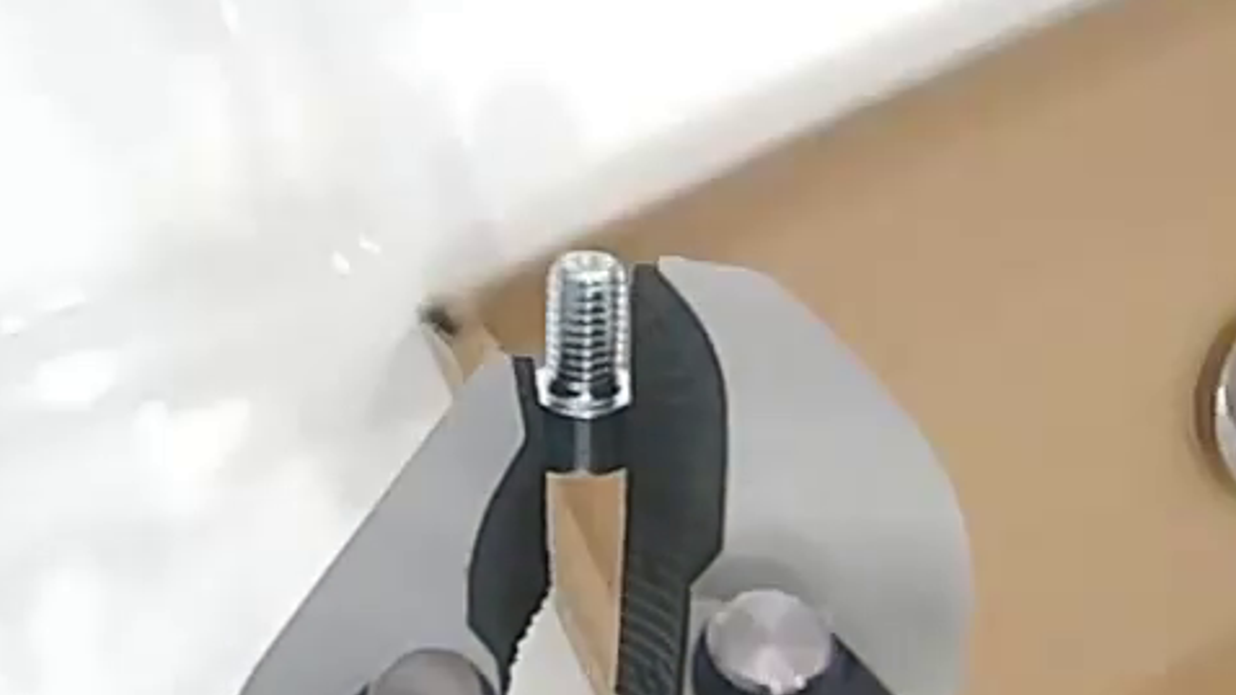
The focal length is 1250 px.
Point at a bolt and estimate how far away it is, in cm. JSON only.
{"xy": [588, 360], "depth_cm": 11.9}
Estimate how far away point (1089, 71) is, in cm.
30.1
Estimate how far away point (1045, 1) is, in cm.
29.4
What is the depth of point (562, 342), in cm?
12.0
